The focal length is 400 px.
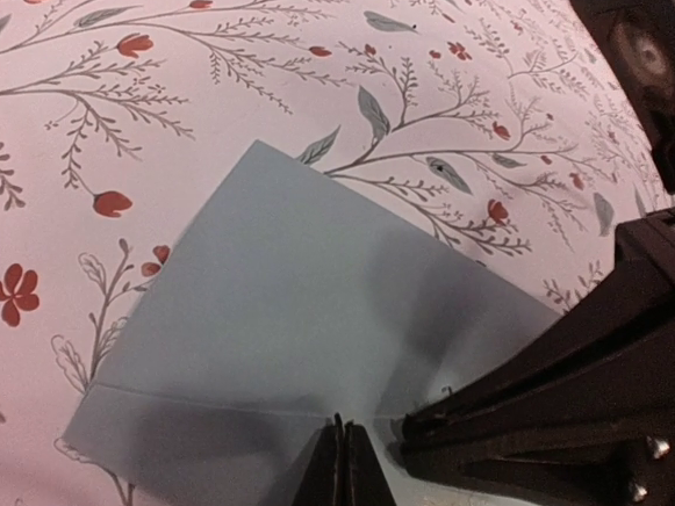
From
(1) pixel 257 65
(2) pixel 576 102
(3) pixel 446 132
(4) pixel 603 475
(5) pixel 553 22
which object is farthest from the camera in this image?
(5) pixel 553 22

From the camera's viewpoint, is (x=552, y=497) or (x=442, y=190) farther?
(x=442, y=190)

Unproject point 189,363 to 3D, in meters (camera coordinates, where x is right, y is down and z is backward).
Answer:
(-0.038, 0.029, -0.096)

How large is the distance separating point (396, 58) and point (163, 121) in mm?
116

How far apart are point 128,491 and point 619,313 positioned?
12.6cm

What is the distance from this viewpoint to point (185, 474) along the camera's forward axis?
84 mm

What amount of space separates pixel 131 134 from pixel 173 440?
95 mm

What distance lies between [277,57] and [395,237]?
9.0 centimetres

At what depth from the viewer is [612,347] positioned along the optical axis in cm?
7.5

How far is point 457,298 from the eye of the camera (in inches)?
5.14

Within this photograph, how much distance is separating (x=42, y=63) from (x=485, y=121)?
20.1cm

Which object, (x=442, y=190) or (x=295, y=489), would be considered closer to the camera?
(x=295, y=489)

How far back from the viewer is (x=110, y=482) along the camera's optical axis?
77mm

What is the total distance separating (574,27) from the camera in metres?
0.33

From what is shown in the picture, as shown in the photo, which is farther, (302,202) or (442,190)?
(442,190)

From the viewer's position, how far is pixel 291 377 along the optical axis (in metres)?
0.10

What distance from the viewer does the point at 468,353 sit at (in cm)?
12.4

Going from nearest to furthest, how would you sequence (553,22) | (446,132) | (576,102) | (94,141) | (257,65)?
(94,141)
(257,65)
(446,132)
(576,102)
(553,22)

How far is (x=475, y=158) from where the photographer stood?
0.17m

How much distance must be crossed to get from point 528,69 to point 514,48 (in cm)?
2.1

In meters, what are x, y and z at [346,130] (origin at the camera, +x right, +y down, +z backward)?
(0.003, -0.047, -0.146)

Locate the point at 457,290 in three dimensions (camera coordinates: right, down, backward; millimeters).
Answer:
(41, 13, -132)

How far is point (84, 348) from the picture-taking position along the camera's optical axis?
0.288ft
